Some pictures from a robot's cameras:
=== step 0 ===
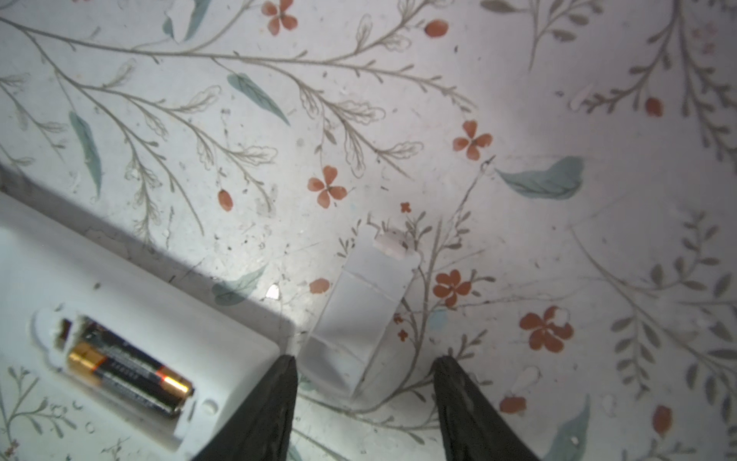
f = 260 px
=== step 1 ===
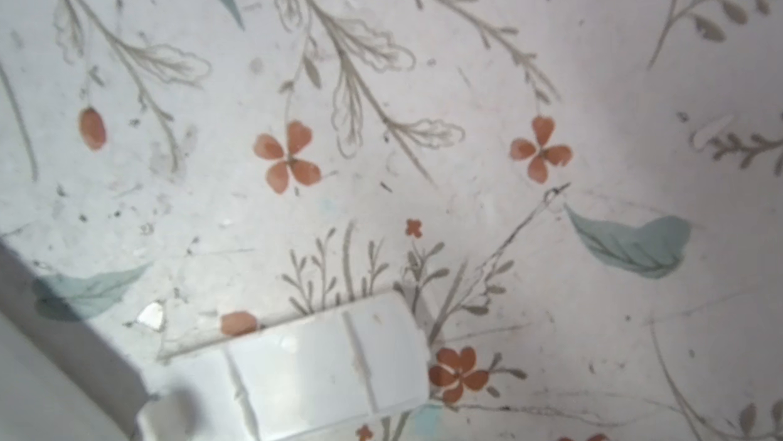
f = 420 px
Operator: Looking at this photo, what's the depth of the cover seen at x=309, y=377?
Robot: Approximately 9.5 centimetres.
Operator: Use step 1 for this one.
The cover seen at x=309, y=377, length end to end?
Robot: I make the cover seen at x=309, y=377 about 6.5 centimetres.
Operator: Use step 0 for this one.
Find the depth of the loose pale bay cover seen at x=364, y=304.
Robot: It's roughly 9.9 centimetres from the lens.
